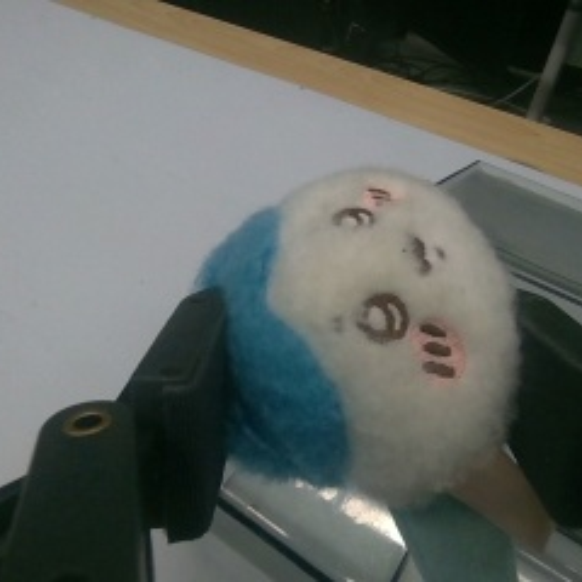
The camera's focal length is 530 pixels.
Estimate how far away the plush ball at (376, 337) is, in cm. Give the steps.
Physical size: about 4.0 cm
Opposite edges: (232, 365), (514, 312)
Apparent size = sqrt((514 - 232)^2 + (365 - 312)^2) = 287 px
Depth = focal length * physical size / apparent size = 530 * 4.0 / 287 = 7.4 cm
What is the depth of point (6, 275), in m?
0.228
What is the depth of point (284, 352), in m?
0.068
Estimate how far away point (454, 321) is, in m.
0.068
